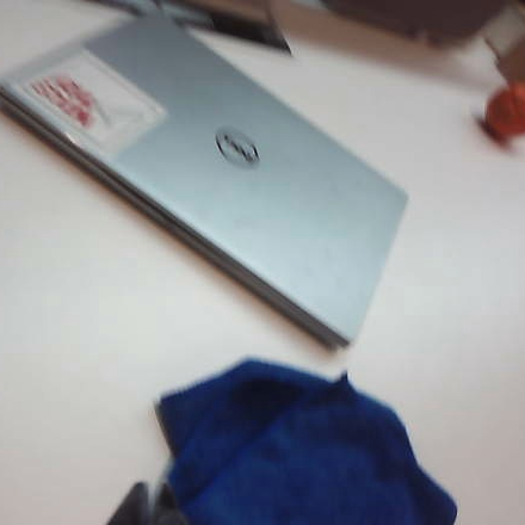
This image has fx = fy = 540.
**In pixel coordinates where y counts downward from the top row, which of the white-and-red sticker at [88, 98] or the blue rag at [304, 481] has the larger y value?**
the blue rag

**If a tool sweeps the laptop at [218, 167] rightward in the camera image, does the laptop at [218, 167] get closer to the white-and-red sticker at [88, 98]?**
no

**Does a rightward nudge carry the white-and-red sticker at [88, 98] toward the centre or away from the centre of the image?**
toward the centre

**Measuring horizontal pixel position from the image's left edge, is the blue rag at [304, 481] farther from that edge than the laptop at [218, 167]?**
yes

